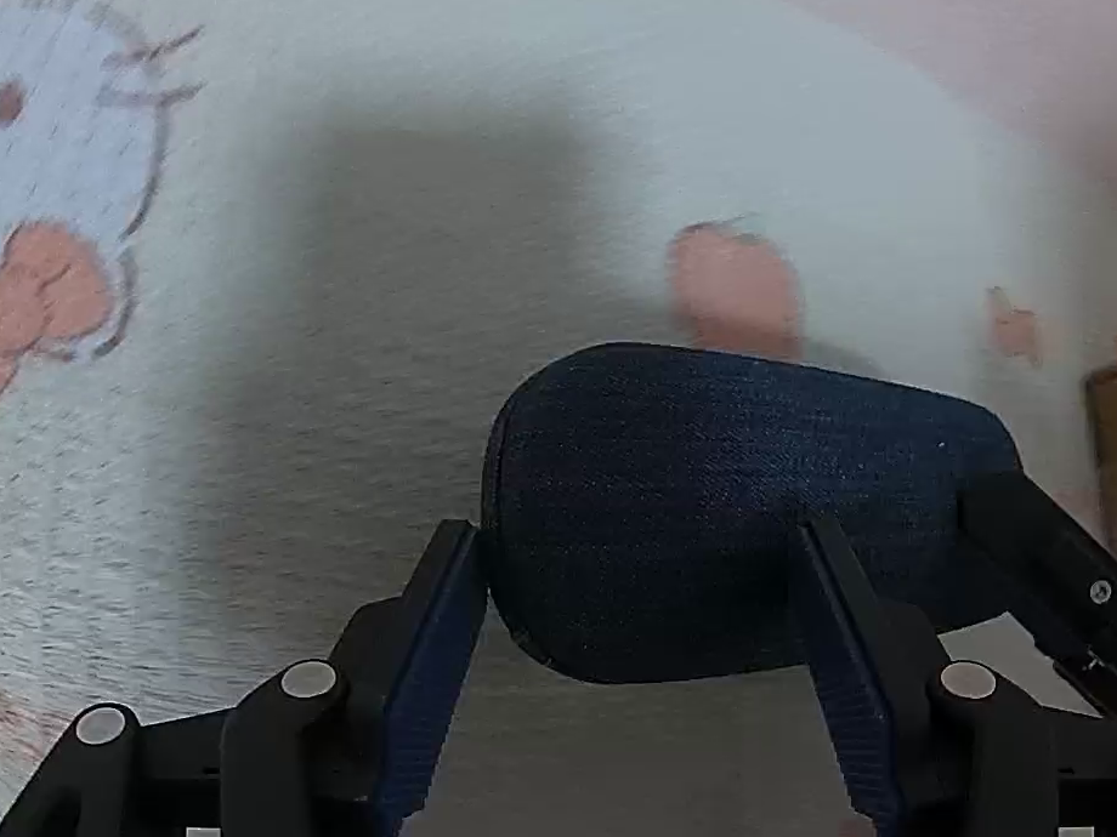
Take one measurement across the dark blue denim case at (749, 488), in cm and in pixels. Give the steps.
Physical size ≈ 6.1 cm
Edges: (738, 675), (758, 358)
Size in pixels = √((758 − 738)² + (675 − 358)²) = 318 px
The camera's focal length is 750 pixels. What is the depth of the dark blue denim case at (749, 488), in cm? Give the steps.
Distance from the camera = focal length × physical size / size in pixels = 750 × 6.1 / 318 = 14.4 cm
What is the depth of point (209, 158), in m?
0.15
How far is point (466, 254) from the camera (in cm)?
19.1
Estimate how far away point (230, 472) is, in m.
0.14
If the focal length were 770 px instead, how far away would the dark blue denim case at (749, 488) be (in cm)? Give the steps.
Distance from the camera = focal length × physical size / size in pixels = 770 × 6.1 / 318 = 14.8 cm
